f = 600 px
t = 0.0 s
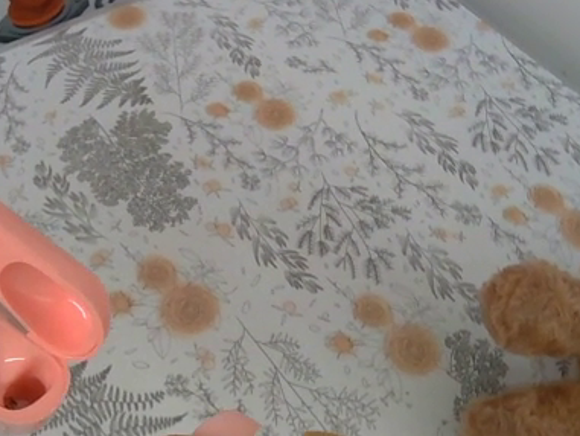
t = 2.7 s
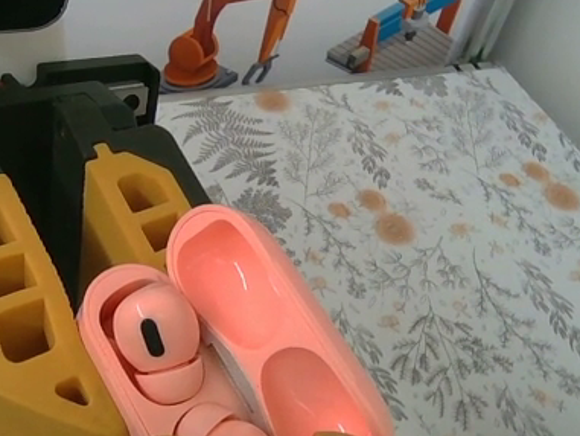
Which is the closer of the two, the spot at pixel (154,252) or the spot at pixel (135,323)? The spot at pixel (135,323)
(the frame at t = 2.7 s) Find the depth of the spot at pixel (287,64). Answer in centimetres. About 79.8 centimetres
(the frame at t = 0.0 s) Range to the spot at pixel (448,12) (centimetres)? About 69.4 centimetres
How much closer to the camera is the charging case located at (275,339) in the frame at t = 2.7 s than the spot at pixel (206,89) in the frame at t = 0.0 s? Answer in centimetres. 49.5 centimetres
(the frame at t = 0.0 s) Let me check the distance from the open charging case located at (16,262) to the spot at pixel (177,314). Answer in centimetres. About 33.3 centimetres
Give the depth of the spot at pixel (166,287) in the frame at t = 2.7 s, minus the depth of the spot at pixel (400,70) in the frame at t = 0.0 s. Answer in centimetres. -52.6 centimetres
